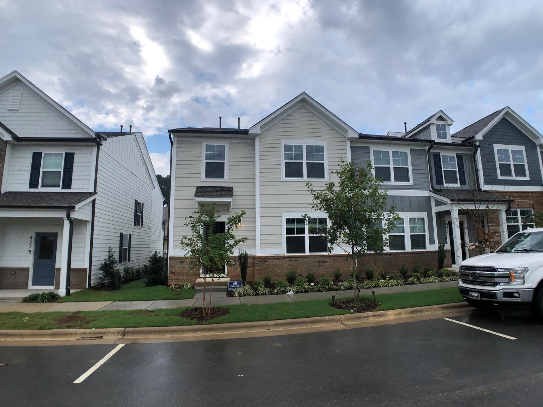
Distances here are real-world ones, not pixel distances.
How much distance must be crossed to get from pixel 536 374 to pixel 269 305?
5863 mm

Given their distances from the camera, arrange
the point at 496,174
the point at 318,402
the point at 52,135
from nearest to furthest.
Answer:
the point at 318,402 → the point at 52,135 → the point at 496,174

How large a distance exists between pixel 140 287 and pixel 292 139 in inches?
369

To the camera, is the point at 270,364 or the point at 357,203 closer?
the point at 270,364

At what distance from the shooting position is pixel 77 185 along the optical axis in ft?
41.6

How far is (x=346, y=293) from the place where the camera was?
34.4 ft

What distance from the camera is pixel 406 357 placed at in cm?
509

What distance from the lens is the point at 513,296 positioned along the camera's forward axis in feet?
21.7

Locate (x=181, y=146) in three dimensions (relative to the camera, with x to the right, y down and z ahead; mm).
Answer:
(-4009, -2529, 13320)

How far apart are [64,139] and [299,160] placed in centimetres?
1004

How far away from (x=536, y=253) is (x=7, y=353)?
11572 mm

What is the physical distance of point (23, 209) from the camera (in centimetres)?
1083

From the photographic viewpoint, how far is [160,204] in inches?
1011

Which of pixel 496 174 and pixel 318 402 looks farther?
pixel 496 174

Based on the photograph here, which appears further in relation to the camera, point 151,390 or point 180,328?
point 180,328

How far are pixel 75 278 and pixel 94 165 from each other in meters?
4.76

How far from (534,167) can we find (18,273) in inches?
1005

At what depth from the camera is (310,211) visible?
1330 cm

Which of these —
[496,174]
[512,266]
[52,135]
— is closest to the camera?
[512,266]

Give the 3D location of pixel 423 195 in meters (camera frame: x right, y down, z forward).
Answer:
(7.55, -0.40, 14.87)

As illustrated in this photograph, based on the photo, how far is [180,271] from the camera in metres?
12.5

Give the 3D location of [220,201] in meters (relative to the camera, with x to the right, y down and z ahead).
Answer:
(-2.11, -0.09, 12.45)

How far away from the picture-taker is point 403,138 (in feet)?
48.5
